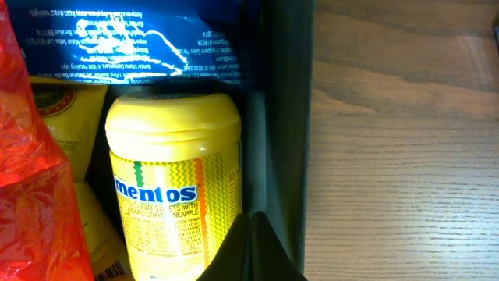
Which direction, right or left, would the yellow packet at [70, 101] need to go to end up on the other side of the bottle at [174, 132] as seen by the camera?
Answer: right
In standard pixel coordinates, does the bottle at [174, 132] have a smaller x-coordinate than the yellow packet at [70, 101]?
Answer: no
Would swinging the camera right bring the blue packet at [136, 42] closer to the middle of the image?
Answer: no
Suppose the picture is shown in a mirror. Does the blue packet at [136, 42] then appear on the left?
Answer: no
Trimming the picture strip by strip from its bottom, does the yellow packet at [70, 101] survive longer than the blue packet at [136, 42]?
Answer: no
